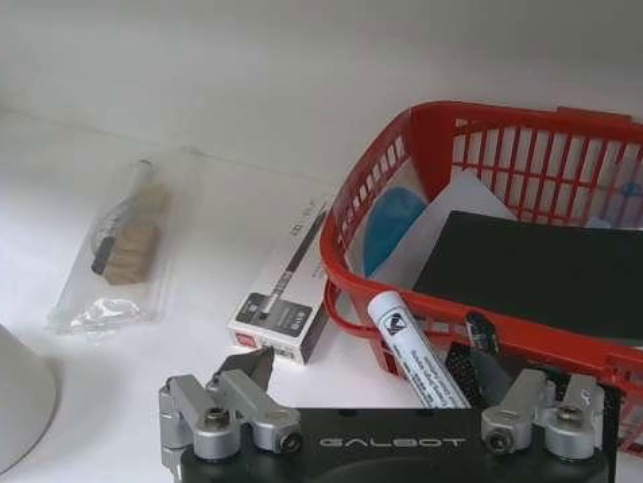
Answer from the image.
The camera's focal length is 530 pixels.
**is pixel x=583, y=151 further away than 21 cm from cam
[A] No [B] Yes**
B

**Is pixel x=237, y=298 nearer the camera than pixel x=364, y=281 is?
[A] No [B] Yes**
A

**Is pixel x=181, y=194 or is pixel x=124, y=395 the farther one from the camera?
[A] pixel x=181, y=194 [B] pixel x=124, y=395**
A

**What is the direct line distance between pixel x=124, y=395 and pixel x=583, y=151?
[A] 20 cm [B] 35 cm**
B

**Next, the distance between pixel x=144, y=37 and pixel x=364, y=281.
[A] 34 cm [B] 63 cm [C] 117 cm [D] 218 cm**
A

